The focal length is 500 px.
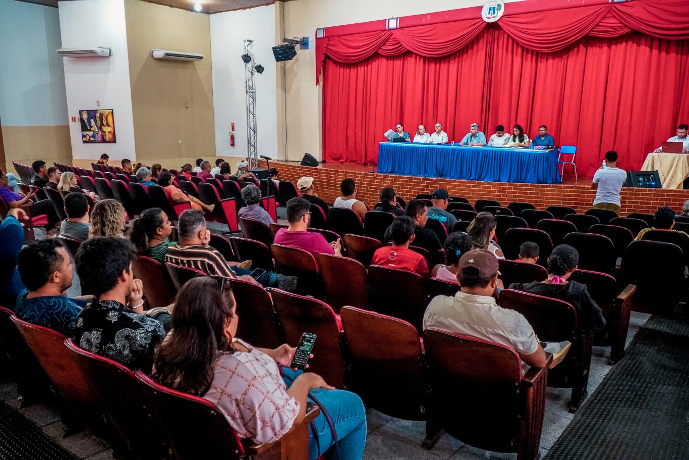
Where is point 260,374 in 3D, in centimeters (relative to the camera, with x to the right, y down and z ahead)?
(-28, 48, 166)

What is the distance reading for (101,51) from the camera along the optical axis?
1305 cm

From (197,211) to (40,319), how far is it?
124 centimetres

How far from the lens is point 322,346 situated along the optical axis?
2617 millimetres

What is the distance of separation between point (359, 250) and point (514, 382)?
7.90 ft

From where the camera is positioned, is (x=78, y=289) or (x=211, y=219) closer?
(x=78, y=289)

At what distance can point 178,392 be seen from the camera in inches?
61.1

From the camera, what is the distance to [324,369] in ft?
8.76

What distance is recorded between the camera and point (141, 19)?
13227mm

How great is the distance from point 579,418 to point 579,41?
878 cm

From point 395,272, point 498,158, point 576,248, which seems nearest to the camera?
point 395,272

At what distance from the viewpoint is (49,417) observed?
275 cm

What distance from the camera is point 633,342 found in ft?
12.3

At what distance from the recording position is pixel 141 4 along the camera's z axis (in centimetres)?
1319

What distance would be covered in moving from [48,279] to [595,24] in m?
9.68

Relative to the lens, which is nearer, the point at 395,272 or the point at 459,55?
the point at 395,272

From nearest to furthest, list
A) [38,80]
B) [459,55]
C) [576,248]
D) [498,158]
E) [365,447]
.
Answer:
[365,447], [576,248], [498,158], [459,55], [38,80]

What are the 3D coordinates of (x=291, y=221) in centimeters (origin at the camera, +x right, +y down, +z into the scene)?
(-42, -7, 403)

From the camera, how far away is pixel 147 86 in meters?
13.6

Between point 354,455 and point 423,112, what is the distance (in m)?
10.6

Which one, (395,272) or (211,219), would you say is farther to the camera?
(211,219)

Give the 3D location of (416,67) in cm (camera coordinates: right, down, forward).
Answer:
(167, -378, 1164)

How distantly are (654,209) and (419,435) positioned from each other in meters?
6.96
